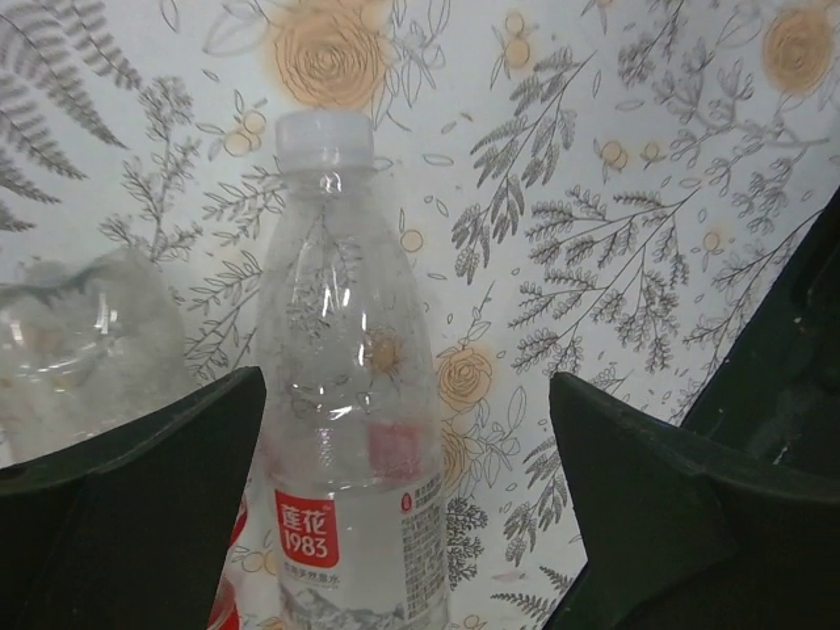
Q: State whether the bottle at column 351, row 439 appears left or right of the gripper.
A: left
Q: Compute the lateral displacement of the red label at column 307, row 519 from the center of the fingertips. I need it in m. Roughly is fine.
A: left: 0.03 m
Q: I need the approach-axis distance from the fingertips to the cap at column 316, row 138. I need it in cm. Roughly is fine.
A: 10 cm
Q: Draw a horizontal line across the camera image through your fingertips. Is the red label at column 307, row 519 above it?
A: no
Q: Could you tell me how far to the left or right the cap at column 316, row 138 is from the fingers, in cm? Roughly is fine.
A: left: 4 cm
